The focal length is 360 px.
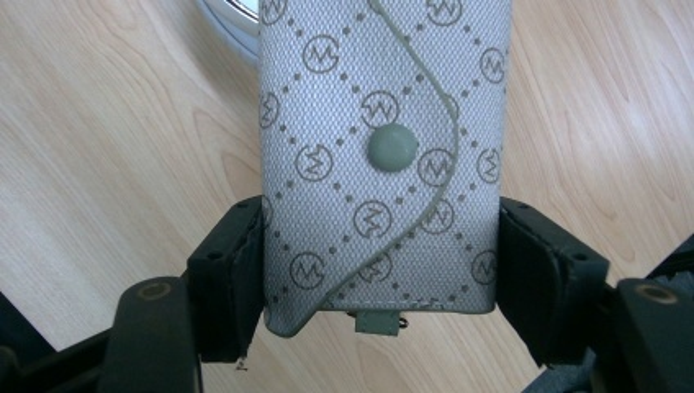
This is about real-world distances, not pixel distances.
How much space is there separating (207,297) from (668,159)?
0.38m

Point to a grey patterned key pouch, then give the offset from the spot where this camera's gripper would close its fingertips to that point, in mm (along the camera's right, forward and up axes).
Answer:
(382, 154), offset (-1, -35, 16)

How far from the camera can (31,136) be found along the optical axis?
182 mm

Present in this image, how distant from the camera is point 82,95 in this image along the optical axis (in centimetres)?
18.7

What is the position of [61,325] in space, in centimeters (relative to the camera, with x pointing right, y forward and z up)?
(-15.3, 18.9, -6.9)

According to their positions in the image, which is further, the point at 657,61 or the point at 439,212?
the point at 657,61

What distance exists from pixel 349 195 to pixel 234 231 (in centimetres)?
2.6

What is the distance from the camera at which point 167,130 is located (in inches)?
7.82

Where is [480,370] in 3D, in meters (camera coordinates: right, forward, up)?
(0.099, 0.261, -0.129)

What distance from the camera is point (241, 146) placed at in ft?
0.69

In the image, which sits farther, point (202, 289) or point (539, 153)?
point (539, 153)

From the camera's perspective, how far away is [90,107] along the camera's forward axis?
7.41 inches

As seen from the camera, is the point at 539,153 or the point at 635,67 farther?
the point at 635,67

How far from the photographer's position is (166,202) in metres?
0.20

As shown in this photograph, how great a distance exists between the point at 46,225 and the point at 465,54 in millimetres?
218

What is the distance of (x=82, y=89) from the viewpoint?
187 millimetres

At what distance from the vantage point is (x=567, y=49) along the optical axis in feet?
0.87
